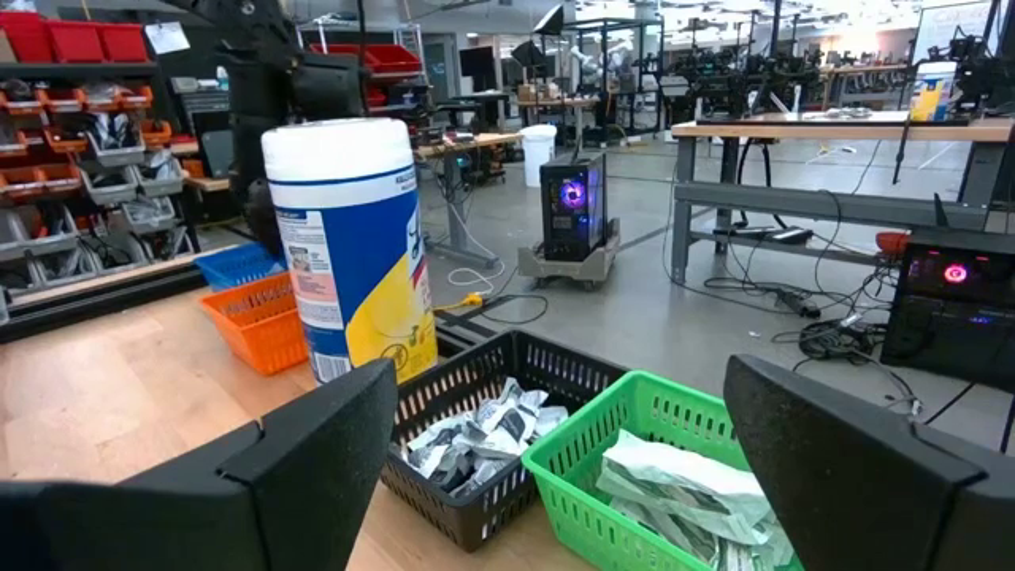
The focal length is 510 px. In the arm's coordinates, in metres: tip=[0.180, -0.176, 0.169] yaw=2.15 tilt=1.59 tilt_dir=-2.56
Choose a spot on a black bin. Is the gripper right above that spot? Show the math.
Black bin: at (482, 429)
Spot straight below the gripper: below the image
Offset right in the image ~ -0.038 m
Offset up in the image ~ 0.174 m
Image right, in the arm's axes = (cos(yaw), sin(yaw)) = (cos(2.15), sin(2.15)) = (-0.547, 0.837)
Image up, in the arm's axes = (-sin(yaw), cos(yaw)) = (-0.837, -0.547)
Move = offset right * image right + offset up * image up = -0.038 * (-0.547, 0.837) + 0.174 * (-0.837, -0.547) = (-0.125, -0.127) m
Goal = tip + move = (0.180, -0.176) + (-0.125, -0.127) = (0.055, -0.303) m
Length of the move = sqrt((-0.125)**2 + (-0.127)**2) = 0.178 m
Lined up (within 0.02 m)? 0.178 >= 0.02, so no
